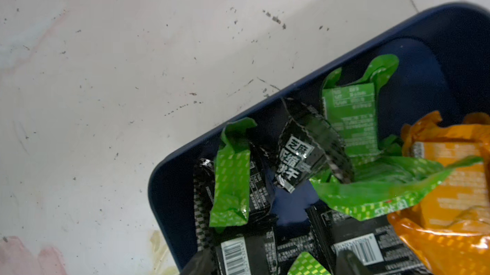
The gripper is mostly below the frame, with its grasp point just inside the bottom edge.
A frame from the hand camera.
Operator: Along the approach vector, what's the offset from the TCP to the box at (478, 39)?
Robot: 0.049m
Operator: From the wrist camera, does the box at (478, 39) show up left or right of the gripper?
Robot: right
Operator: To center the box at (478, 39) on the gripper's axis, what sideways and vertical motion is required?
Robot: 0.093m right, 0.076m up
